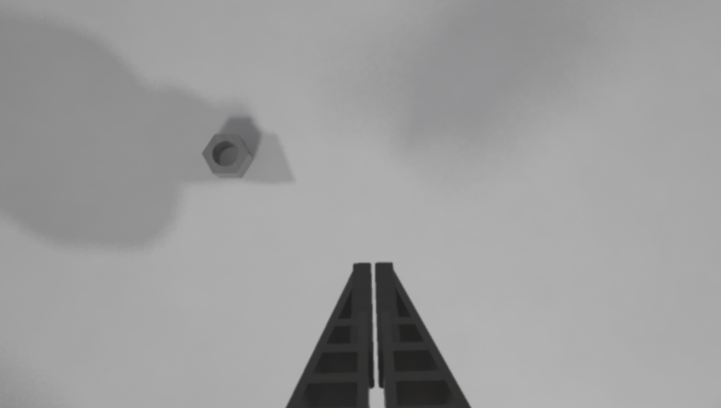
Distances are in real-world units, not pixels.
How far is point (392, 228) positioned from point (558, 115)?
10.6 centimetres

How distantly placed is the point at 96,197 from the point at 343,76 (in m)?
0.135

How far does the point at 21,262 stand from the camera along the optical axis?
18.9cm

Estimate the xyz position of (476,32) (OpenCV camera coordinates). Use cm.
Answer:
(6.2, -9.2, 21.2)

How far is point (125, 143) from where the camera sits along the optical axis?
0.199m

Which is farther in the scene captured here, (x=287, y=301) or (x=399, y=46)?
(x=399, y=46)

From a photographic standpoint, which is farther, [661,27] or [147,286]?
[661,27]

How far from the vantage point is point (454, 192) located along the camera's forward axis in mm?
198

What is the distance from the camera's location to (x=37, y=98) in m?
0.202

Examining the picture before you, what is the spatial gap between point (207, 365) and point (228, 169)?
91 mm

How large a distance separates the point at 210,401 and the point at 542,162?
0.197 m

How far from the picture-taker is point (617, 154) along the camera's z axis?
20.3cm

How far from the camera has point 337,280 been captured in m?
0.191

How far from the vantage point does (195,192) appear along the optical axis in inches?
7.72

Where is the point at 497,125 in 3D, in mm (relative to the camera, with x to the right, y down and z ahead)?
(71, -40, 204)

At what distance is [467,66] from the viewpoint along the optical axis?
20.9cm
